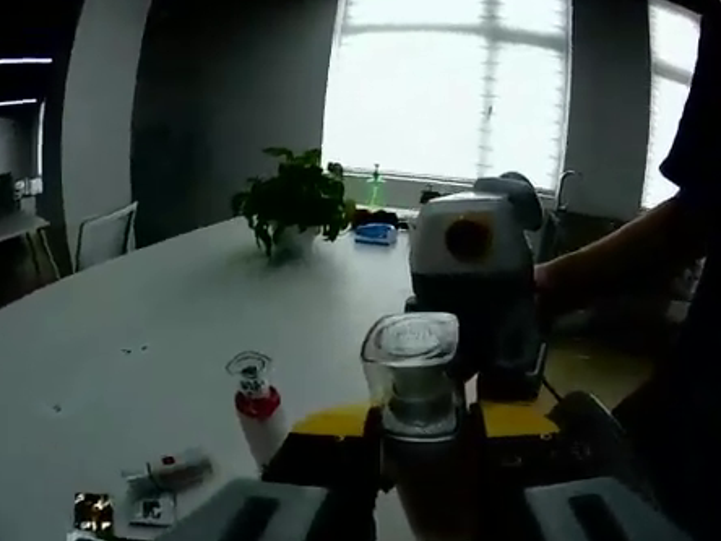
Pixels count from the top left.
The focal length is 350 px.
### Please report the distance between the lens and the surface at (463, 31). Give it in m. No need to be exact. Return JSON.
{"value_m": 1.96}

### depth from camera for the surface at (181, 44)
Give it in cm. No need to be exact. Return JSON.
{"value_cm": 263}

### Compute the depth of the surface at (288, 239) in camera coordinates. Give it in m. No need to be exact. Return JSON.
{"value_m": 1.04}

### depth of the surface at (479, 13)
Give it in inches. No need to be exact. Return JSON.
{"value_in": 73}

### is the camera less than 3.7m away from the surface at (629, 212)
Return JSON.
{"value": true}

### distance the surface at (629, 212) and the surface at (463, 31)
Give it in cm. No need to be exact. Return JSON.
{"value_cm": 181}

